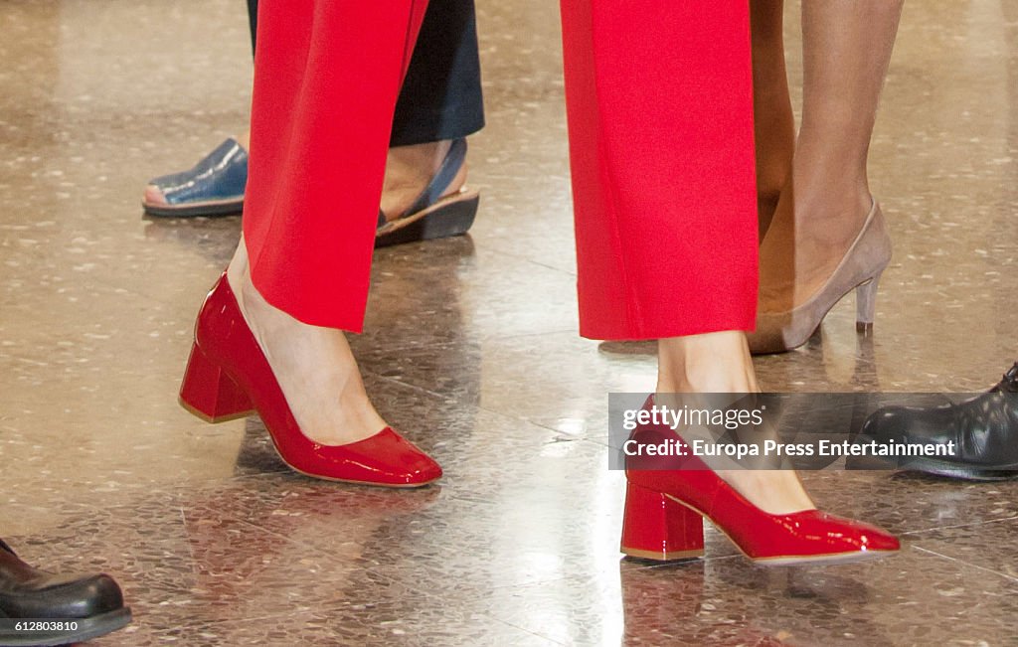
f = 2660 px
> From the camera's point of view, which is nearer: the open-toe blue sandal @ (205, 185) or the taupe high heel pump @ (831, 293)?
taupe high heel pump
> nearer the camera? the blue patent sandal @ (433, 208) or the red high heel shoe @ (743, 522)
red high heel shoe
